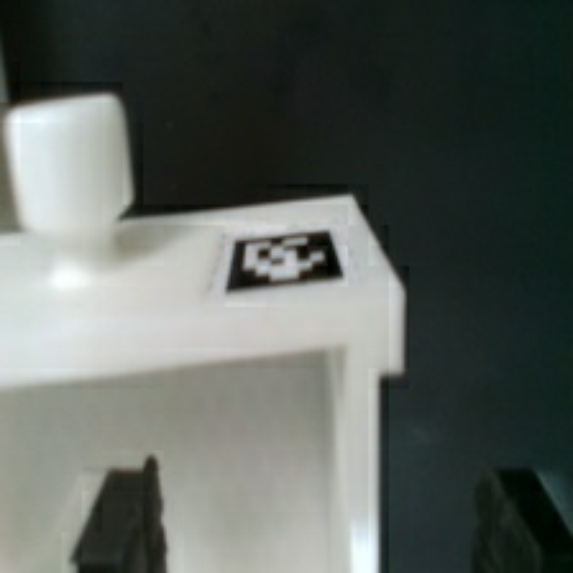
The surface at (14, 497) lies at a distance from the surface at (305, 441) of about 8.0 centimetres.
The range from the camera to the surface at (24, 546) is 11.3 centimetres.
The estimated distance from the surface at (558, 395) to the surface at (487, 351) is 3.5 centimetres.
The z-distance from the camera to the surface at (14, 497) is 11.0 centimetres.
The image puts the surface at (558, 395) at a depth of 17.0 centimetres.
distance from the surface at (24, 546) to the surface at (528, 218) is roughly 17.9 centimetres
